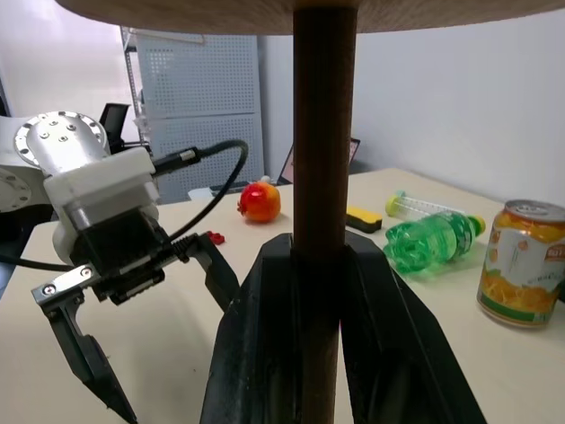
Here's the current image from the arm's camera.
the point at <459, 385> camera depth	5.6 cm
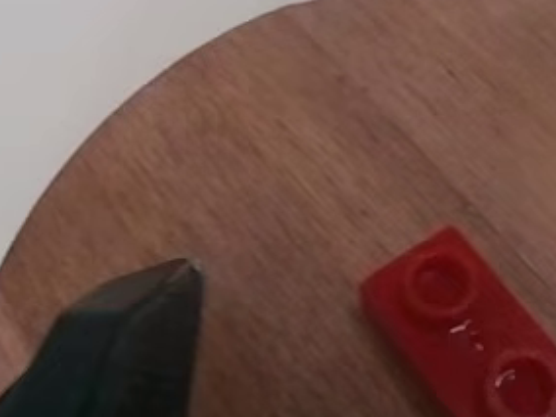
the small red brick at <484, 359> camera depth	9.4 cm
